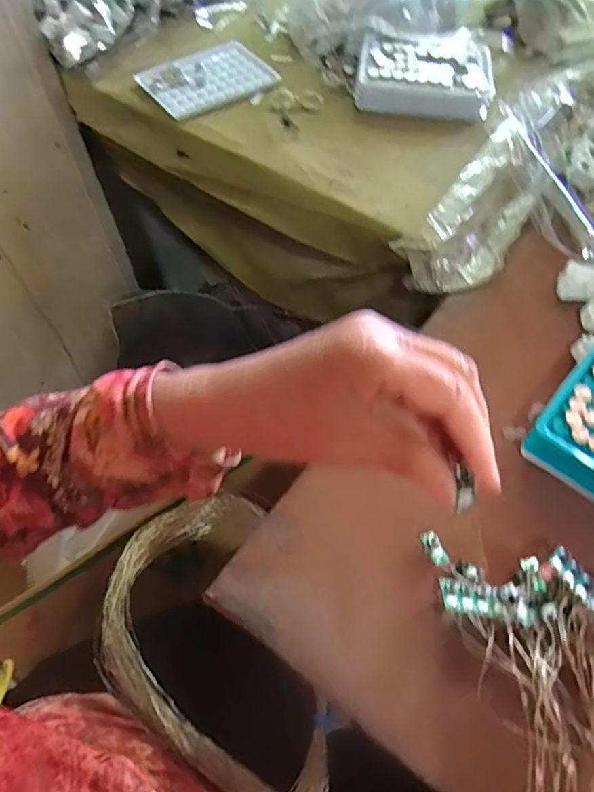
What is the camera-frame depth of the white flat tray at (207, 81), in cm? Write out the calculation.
Edges: (134, 75), (280, 81)
Real size across the line of sight ≈ 16.0 cm
Apparent size = √((280 − 134)² + (81 − 75)²) = 146 px
Focal length ≈ 540 px
Distance from the camera = focal length × real size ÷ apparent size = 540 × 16.0 ÷ 146 = 59.2 cm
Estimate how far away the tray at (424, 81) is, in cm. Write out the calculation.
Edges: (356, 67), (493, 78)
Real size across the line of sight ≈ 14.4 cm
Apparent size = √((493 − 356)² + (78 − 67)²) = 137 px
Distance from the camera = focal length × real size ÷ apparent size = 540 × 14.4 ÷ 137 = 56.8 cm
